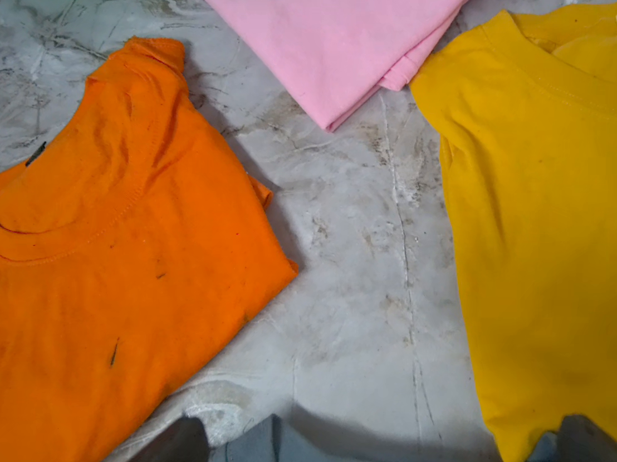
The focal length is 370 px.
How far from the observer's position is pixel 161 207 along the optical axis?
10.82 inches

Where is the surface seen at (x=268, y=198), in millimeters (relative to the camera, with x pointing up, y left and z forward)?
(21, 24, 262)

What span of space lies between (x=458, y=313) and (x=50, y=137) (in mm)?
347

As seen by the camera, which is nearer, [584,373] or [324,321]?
[584,373]

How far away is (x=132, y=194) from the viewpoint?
0.284 metres

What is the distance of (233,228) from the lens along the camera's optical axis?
0.826ft

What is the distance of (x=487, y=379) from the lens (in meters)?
0.174

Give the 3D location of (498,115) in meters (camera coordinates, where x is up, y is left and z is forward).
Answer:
(0.065, -0.113, 0.203)

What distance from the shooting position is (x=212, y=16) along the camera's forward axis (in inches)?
12.99

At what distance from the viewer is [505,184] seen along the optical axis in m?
0.191

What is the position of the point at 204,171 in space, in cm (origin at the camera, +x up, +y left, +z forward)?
(3.8, 6.7, 27.1)

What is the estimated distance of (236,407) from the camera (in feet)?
0.784

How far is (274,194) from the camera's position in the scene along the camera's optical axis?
0.267m

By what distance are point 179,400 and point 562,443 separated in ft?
0.737

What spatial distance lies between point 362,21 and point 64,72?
26.8cm

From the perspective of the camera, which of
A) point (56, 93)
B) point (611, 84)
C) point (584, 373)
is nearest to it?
point (584, 373)

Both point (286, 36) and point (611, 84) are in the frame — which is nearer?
point (611, 84)

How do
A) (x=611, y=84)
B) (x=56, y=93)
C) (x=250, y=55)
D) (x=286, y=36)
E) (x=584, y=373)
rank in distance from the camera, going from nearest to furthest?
1. (x=584, y=373)
2. (x=611, y=84)
3. (x=286, y=36)
4. (x=250, y=55)
5. (x=56, y=93)

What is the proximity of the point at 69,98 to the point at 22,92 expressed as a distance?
5.3cm

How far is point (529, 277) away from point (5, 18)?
50.9cm

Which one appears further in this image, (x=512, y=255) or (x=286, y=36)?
(x=286, y=36)

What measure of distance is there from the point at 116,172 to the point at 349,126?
166 mm

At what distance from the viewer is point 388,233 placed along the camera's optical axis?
0.230m
